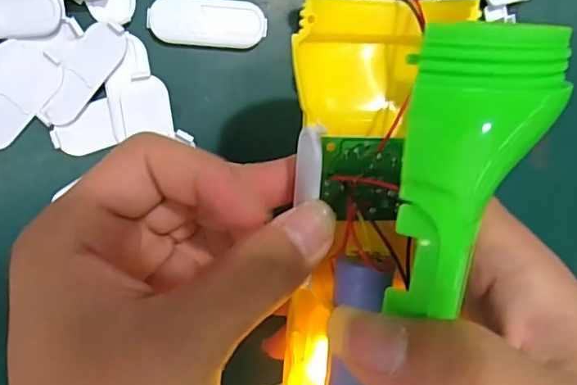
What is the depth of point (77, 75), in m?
0.210
